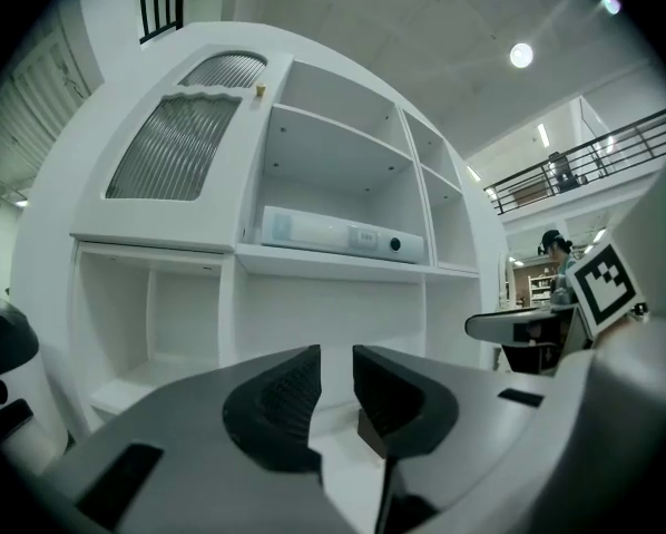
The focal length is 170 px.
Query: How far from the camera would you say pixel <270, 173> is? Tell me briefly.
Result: Estimated at 473 millimeters.
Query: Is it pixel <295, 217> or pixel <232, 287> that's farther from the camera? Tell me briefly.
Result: Pixel <295, 217> lies farther out.
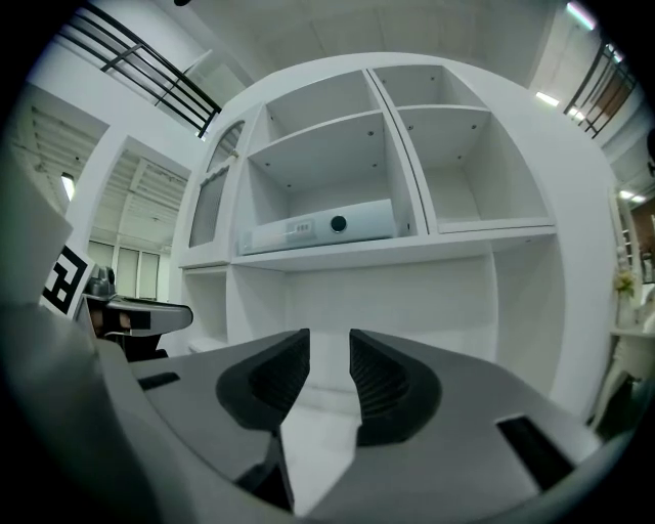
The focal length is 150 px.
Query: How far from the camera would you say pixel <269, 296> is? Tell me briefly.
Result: Estimated at 454 millimeters.
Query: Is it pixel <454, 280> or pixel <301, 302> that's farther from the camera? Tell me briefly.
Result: Pixel <301, 302> lies farther out.
